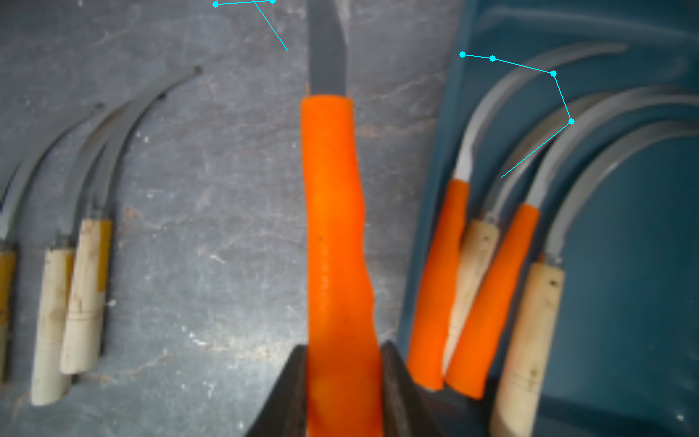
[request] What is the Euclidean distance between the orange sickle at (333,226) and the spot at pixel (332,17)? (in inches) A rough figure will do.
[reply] ~9 inches.
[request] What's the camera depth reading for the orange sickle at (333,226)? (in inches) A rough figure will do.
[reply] ~3 inches.
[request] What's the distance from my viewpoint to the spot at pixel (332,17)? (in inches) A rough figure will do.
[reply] ~9 inches.
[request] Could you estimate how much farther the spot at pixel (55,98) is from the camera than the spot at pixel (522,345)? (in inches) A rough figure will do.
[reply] ~3 inches.
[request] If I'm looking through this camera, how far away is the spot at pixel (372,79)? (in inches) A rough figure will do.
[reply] ~9 inches.
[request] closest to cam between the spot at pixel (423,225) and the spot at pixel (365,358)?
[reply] The spot at pixel (365,358).
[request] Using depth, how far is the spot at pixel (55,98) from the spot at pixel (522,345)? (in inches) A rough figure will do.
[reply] ~19 inches.
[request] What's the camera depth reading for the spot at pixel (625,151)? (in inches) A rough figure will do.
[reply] ~7 inches.
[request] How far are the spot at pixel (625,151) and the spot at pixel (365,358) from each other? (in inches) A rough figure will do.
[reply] ~10 inches.
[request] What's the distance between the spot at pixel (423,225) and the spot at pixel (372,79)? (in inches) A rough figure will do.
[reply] ~6 inches.
